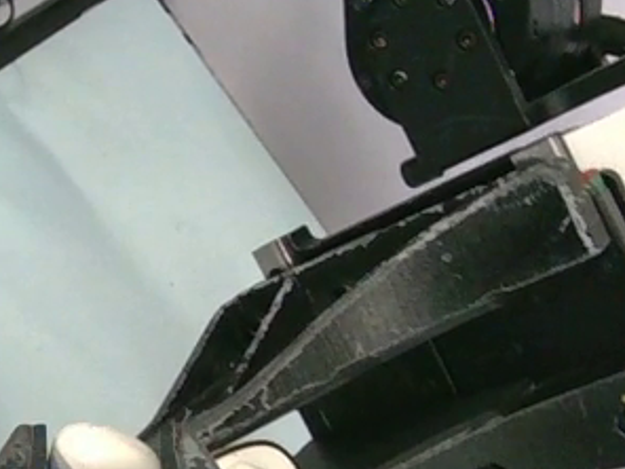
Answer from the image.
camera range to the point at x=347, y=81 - 747 millimeters.
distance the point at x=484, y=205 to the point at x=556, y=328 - 34 millimeters.
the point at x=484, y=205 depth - 203 millimeters.
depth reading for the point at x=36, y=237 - 533 millimeters.
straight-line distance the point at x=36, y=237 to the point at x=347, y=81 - 308 millimeters.
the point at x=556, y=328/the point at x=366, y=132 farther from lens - The point at x=366, y=132.
